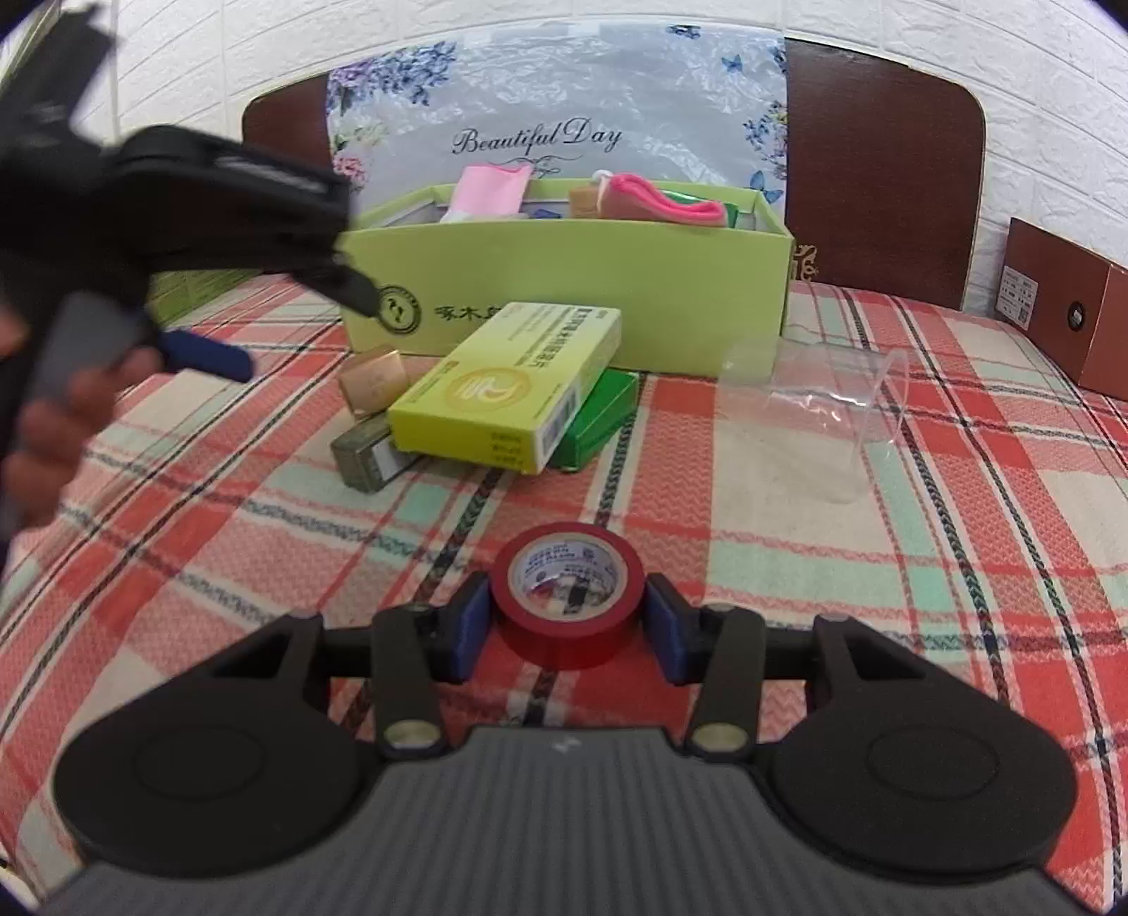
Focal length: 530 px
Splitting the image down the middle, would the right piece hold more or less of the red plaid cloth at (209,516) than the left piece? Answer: less
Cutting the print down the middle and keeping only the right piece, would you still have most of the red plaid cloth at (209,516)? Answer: no
